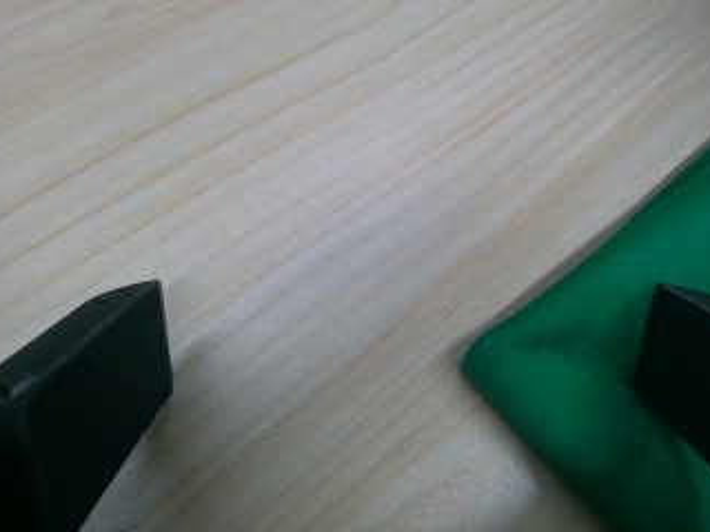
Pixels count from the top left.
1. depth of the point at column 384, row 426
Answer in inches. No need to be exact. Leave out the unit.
4
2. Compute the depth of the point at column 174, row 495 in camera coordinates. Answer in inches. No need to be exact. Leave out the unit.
3
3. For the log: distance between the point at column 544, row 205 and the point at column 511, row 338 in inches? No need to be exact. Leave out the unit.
2
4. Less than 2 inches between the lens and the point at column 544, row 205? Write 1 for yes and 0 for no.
0
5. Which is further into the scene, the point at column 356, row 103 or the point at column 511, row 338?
point at column 356, row 103
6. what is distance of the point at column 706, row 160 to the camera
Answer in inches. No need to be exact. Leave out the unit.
5
